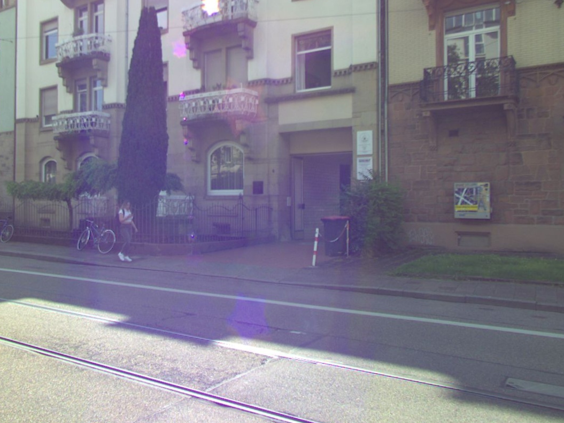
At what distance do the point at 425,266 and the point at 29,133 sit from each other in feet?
73.2

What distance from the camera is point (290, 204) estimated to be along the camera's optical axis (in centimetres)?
2017

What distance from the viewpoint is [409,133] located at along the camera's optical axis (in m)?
17.6

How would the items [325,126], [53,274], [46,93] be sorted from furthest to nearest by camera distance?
[46,93] → [325,126] → [53,274]

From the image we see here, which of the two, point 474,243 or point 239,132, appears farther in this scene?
point 239,132

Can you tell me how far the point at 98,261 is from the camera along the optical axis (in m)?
13.7

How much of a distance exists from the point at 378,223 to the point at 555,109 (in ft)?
18.4

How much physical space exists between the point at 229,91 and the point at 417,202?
23.8ft

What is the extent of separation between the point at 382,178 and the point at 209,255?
20.3 ft

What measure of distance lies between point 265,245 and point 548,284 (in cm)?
957

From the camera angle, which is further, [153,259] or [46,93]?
[46,93]

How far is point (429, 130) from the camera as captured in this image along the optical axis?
56.8 ft

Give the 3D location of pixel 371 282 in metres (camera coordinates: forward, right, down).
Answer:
(11.03, 1.69, 1.34)

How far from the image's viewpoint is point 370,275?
1198 cm

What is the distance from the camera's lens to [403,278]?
1147cm

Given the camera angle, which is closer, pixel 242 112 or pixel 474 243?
pixel 474 243

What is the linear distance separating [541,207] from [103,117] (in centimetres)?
1687

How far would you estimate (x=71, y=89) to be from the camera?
2438 centimetres

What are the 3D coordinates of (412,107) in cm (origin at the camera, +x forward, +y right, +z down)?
(1748, 396, -315)

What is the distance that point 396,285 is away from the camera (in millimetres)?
10685

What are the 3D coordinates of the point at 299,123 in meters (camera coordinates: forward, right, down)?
(19.01, 0.56, -2.98)

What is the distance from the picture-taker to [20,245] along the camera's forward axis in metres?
17.2

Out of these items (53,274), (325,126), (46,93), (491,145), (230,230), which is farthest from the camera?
(46,93)
